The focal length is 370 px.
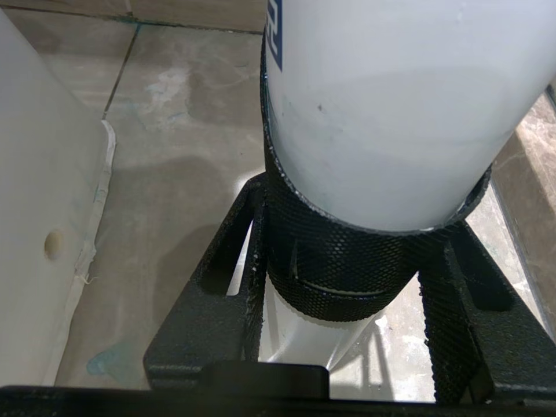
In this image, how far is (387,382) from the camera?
9.21 inches

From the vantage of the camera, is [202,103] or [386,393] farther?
[202,103]

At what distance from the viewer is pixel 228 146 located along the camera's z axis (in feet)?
1.094

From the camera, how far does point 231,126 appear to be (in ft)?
1.136

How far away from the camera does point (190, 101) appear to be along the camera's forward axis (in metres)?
0.359

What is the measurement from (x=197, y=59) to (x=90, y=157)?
16.7 centimetres

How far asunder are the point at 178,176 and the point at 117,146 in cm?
6.0

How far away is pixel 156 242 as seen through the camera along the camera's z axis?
279 mm

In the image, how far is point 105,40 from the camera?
39.7 centimetres

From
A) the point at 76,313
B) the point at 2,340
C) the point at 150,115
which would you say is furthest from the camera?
the point at 150,115

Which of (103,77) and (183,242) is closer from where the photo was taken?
(183,242)

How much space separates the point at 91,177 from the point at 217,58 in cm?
18.8

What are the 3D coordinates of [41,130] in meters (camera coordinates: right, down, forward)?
(-0.138, -0.046, 0.229)

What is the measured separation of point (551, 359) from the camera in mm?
68

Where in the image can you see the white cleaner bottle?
(387, 115)

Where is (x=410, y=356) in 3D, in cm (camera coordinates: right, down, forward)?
(8.9, 10.0, 24.4)

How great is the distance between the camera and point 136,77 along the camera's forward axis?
371 millimetres
